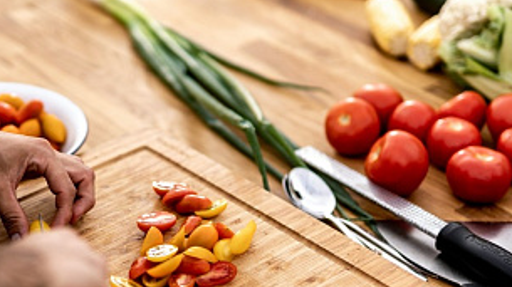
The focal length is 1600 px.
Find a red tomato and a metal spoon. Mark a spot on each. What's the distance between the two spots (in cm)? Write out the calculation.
Red tomato: pixel (398, 161), depth ≈ 157.2 cm
Metal spoon: pixel (324, 207), depth ≈ 154.7 cm
Offset in the image plane ≈ 8.8 cm
Depth offset = 157.2 - 154.7 = 2.5 cm
Distance = √(offset in the image plane² + depth offset²) = √(8.8² + 2.5²) = 9.1 cm
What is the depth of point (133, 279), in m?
1.392
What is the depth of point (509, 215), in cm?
157.9
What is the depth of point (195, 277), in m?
1.387
